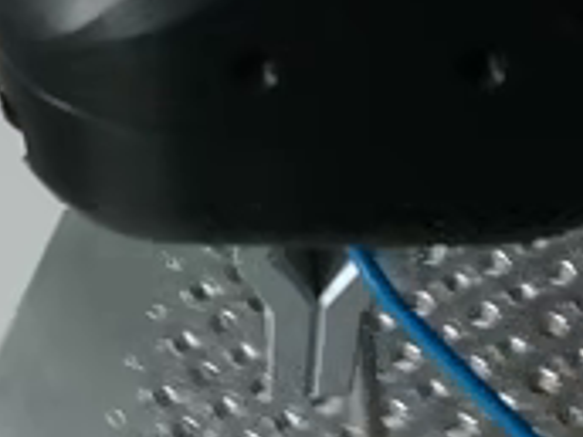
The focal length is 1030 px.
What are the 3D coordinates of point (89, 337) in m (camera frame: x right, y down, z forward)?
(-0.067, 0.039, 0.338)

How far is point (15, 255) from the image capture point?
1.198 ft

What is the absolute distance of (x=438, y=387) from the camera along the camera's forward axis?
0.31 m

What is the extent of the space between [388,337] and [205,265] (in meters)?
0.07

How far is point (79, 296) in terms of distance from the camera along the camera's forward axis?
13.71 inches

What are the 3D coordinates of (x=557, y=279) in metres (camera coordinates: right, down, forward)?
(0.084, 0.019, 0.330)

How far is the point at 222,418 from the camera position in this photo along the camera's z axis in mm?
314

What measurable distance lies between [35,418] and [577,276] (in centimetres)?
17.7

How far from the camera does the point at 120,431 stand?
31.5 cm

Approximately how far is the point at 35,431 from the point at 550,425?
15.7 centimetres

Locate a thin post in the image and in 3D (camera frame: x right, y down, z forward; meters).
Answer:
(371, 421), at (0.022, 0.055, 0.278)

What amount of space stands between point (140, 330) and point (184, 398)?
0.101 ft

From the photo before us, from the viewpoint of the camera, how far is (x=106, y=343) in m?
0.34

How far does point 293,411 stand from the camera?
1.025 feet

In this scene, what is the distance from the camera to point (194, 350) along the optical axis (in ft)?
1.08
